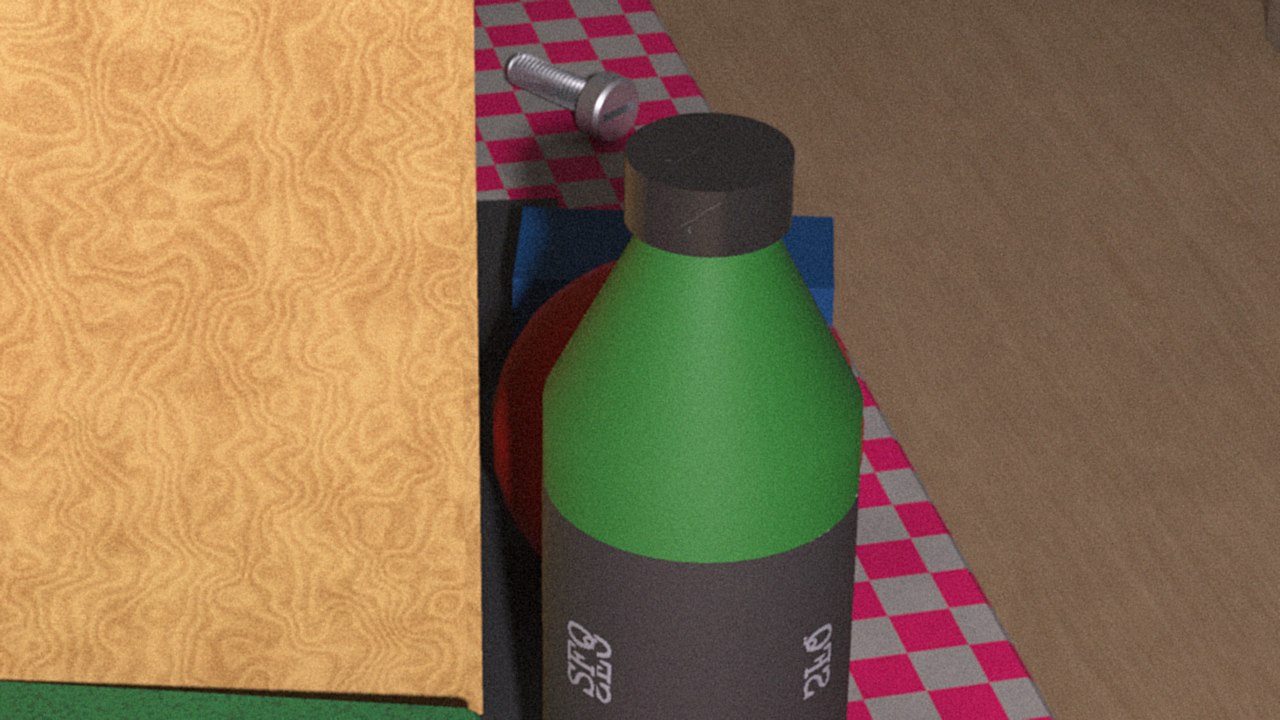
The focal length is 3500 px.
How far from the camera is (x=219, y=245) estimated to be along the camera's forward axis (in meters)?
0.678

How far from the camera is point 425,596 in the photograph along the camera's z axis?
728 mm

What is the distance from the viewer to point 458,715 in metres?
0.708

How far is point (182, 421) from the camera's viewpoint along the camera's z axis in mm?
697

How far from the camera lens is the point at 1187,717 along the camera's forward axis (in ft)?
5.852

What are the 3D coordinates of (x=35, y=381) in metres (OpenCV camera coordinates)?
(-0.119, 0.004, 0.687)

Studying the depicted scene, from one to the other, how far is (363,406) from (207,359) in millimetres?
33

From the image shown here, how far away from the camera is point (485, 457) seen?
837 mm

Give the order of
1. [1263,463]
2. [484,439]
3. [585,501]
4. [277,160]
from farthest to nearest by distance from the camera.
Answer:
[1263,463] > [484,439] > [277,160] > [585,501]

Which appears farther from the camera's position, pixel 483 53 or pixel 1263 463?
pixel 1263 463

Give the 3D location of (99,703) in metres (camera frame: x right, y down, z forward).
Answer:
(-0.110, 0.070, 0.710)

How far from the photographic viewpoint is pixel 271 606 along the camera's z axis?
72.3 centimetres

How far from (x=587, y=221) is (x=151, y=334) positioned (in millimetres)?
209

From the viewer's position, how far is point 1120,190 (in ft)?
7.435

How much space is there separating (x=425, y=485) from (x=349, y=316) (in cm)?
4.3

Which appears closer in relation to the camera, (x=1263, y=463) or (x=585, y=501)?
(x=585, y=501)

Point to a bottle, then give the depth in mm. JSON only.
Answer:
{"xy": [701, 454], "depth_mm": 616}

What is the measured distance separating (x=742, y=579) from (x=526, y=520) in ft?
0.464
